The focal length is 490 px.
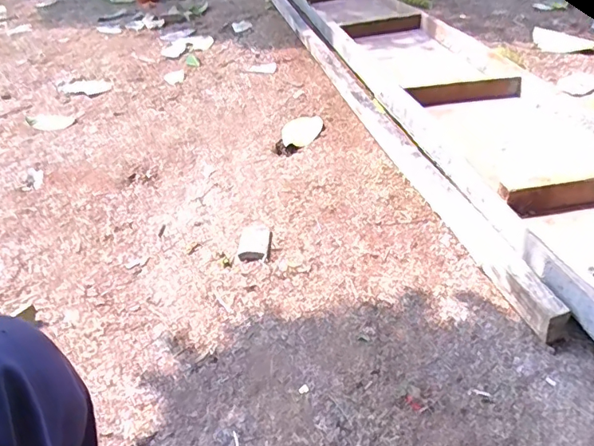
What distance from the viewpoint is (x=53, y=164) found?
132.3 cm

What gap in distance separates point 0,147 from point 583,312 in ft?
4.750

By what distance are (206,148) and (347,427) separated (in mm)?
868

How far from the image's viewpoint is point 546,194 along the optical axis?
0.953 m

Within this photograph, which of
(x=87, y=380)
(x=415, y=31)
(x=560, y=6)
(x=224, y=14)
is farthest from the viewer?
(x=224, y=14)

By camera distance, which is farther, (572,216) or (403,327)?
(572,216)

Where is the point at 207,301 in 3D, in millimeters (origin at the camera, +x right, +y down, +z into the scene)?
(-161, 141, 871)

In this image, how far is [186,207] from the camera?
3.646ft

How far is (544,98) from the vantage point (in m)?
1.327

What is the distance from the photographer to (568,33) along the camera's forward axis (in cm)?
182.4

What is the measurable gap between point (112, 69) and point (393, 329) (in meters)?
1.635

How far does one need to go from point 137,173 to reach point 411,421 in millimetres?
888

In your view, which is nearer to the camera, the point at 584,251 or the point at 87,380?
the point at 87,380

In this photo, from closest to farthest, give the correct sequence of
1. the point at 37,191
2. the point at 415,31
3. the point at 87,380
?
the point at 87,380 < the point at 37,191 < the point at 415,31

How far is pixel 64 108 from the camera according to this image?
174.9 cm

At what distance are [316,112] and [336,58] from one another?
0.980ft

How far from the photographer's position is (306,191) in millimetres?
1110

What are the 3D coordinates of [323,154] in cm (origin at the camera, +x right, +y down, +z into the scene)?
(6.6, -17.4, 123.6)

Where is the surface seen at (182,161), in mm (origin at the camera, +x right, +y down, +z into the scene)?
(-303, -162, 1264)

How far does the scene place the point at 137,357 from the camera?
0.791 metres

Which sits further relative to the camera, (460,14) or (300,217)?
(460,14)

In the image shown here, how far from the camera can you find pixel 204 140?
1368mm

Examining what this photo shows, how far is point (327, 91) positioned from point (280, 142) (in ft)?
0.981
